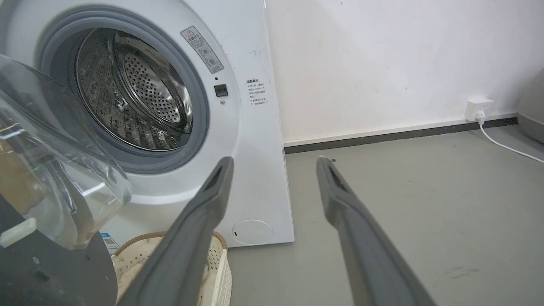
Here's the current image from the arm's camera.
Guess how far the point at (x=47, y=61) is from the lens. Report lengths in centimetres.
Roughly 35.4 centimetres.

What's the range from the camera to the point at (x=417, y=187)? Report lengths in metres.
Roughly 0.720 metres.

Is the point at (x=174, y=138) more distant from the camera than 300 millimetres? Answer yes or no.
Yes.

